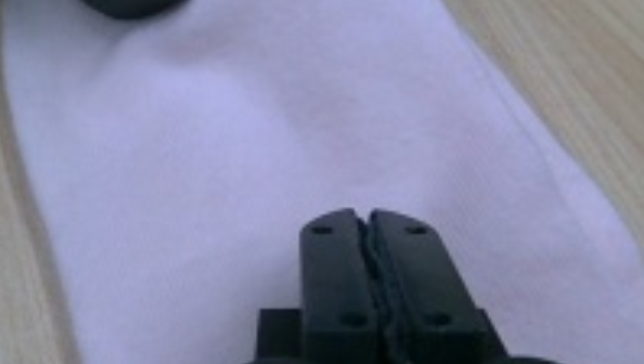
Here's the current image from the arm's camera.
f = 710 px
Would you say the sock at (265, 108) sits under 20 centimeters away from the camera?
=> Yes
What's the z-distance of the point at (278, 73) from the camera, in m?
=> The depth is 0.115 meters.
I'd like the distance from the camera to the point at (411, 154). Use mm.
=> The camera is 107 millimeters from the point at (411, 154).
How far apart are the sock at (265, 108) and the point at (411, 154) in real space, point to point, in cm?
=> About 2.4 centimeters apart.
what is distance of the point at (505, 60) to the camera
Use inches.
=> Somewhere near 5.8 inches.
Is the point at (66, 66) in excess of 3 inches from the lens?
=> Yes
